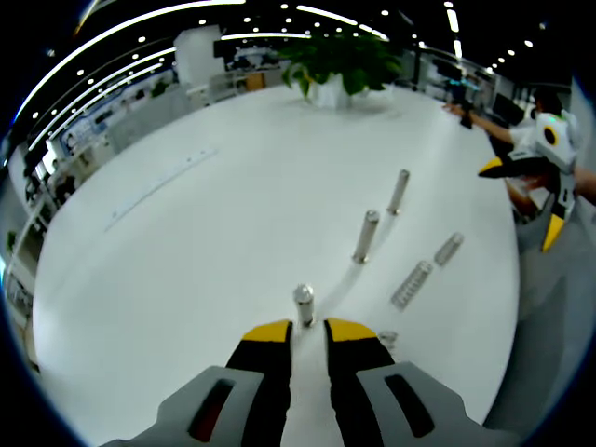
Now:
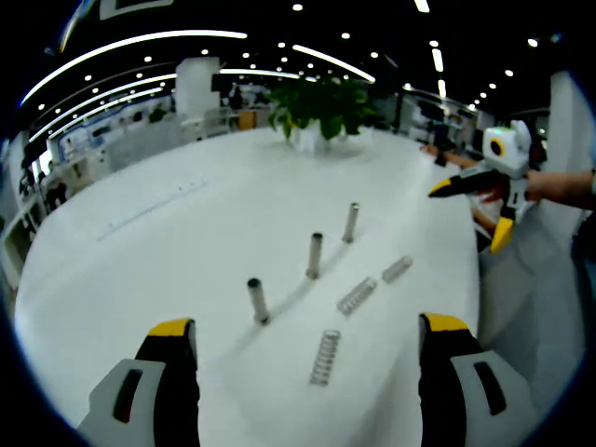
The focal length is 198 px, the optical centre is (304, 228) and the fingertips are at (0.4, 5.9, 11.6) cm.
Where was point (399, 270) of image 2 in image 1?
[450, 250]
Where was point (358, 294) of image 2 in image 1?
[413, 282]
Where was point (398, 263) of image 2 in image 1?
[449, 241]
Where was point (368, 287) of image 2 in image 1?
[422, 272]
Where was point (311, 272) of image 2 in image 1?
[358, 256]
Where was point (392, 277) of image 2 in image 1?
[444, 258]
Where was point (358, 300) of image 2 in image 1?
[413, 289]
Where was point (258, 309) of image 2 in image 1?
[303, 313]
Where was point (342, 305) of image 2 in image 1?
[396, 297]
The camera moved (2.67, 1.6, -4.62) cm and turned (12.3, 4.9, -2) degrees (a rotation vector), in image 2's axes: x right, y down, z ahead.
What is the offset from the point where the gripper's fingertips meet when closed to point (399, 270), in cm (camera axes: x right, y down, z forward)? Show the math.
Same point in image 1: (450, 250)
Lens distortion: too large to triangulate
Depth ≈ 22.6 cm
Right of the camera ≈ 12.1 cm
Down from the camera ≈ 5.3 cm
Offset = (right, down, depth) - fingertips = (12.1, 5.3, 22.6) - (0.4, 5.9, 11.6) = (11.7, -0.6, 11.0) cm
Between the fingers? no
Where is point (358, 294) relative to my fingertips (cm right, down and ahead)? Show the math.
Same point in image 1: (413, 282)
Lens distortion: too large to triangulate
Depth ≈ 19.6 cm
Right of the camera ≈ 5.8 cm
Down from the camera ≈ 7.0 cm
Offset = (right, down, depth) - fingertips = (5.8, 7.0, 19.6) - (0.4, 5.9, 11.6) = (5.4, 1.1, 8.0) cm
Between the fingers? no
